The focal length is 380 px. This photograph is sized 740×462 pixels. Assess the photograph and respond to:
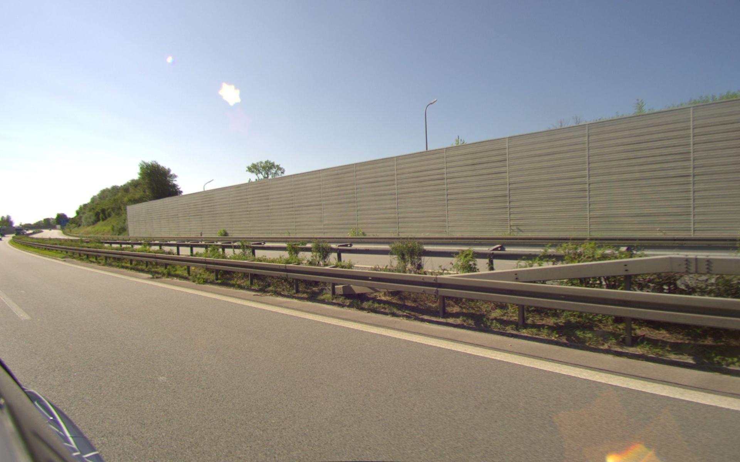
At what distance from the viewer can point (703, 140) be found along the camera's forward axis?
1638 centimetres

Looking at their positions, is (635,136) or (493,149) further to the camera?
(493,149)

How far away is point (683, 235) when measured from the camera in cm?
1694

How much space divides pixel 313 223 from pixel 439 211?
1264cm

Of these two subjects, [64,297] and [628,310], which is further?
[64,297]

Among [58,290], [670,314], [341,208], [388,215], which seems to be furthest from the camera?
[341,208]

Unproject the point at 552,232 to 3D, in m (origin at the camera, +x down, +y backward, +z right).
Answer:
(0.13, -20.46, 10.03)

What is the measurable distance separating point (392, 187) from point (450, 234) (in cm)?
562

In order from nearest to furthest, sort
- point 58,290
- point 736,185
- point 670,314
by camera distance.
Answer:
1. point 670,314
2. point 58,290
3. point 736,185

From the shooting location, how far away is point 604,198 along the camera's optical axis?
18.8m

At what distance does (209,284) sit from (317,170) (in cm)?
2212

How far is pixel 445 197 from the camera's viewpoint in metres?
24.6

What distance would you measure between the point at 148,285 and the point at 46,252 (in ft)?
86.1

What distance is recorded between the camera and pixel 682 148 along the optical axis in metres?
16.8

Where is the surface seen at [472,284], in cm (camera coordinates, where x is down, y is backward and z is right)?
(79, -569, 160)

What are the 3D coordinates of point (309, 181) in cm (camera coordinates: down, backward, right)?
(-406, -3372, -482)

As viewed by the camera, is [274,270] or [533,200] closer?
[274,270]

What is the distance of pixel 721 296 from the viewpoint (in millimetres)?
4604

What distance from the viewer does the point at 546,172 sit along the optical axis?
20.5m

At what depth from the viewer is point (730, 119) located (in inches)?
621

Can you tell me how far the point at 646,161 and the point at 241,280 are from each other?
1832 cm

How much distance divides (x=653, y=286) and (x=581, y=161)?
1679 centimetres

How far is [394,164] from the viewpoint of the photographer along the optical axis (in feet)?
89.4
